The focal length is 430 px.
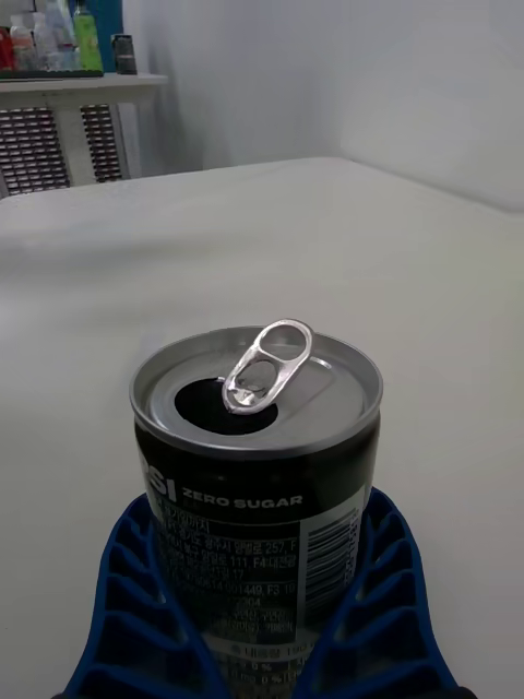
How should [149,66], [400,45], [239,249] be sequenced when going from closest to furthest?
[239,249]
[400,45]
[149,66]

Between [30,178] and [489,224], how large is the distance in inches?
105.16

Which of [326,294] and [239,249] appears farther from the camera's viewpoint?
[239,249]

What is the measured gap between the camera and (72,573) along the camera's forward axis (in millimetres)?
173

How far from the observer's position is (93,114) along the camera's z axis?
8.612 ft

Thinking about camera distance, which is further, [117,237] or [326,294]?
[117,237]

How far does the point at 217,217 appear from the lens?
0.543m

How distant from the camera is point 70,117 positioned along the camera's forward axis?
1.411m

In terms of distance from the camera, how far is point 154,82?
54.57 inches

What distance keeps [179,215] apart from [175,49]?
4.279 feet

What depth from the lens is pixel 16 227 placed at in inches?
21.05

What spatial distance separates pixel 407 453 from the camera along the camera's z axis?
0.222 m

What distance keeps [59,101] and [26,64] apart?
0.216m

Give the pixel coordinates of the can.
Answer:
(258,470)

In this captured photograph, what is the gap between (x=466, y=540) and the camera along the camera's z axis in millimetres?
182

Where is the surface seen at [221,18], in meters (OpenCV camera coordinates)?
(-0.095, -0.874, 1.106)

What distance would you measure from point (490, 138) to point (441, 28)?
16.3 cm

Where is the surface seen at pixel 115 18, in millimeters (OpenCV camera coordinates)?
(-500, -1177, 1490)
